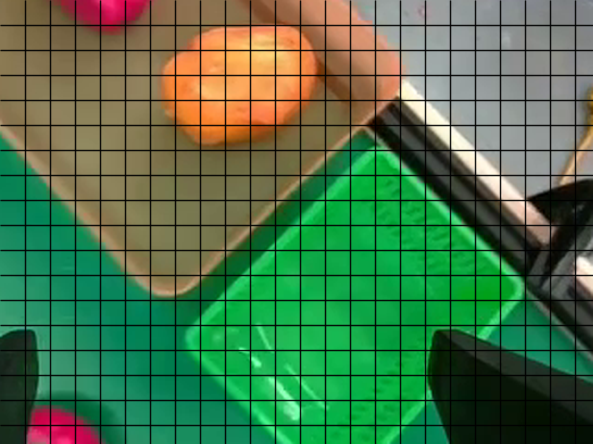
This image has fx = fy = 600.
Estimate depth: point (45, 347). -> 332 millimeters
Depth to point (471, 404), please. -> 103 millimeters
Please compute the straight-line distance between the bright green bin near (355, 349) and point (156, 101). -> 197 millimeters
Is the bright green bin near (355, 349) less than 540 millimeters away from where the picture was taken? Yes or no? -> yes
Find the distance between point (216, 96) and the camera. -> 329 millimeters
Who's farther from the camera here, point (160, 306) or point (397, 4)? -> point (397, 4)
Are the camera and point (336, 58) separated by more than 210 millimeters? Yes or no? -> yes
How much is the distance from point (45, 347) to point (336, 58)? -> 245 millimeters
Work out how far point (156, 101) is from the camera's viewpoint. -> 377 millimeters
